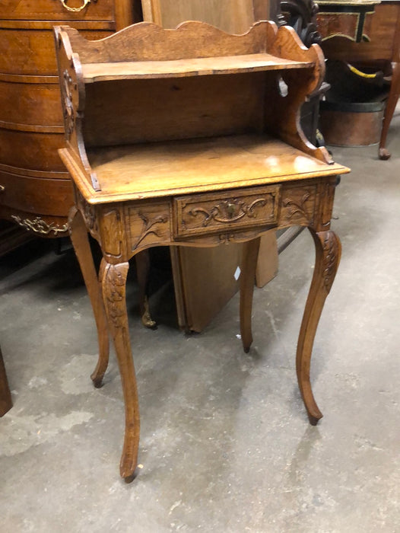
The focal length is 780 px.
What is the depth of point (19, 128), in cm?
225.9
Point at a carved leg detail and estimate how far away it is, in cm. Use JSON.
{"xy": [123, 361], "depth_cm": 179.6}
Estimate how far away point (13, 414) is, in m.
2.10
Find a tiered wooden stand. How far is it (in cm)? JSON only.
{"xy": [192, 166], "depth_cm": 178.3}
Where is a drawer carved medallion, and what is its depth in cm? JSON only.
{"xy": [229, 211], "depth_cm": 171.7}
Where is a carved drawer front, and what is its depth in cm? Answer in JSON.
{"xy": [225, 211], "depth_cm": 171.7}
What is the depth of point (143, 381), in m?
2.23
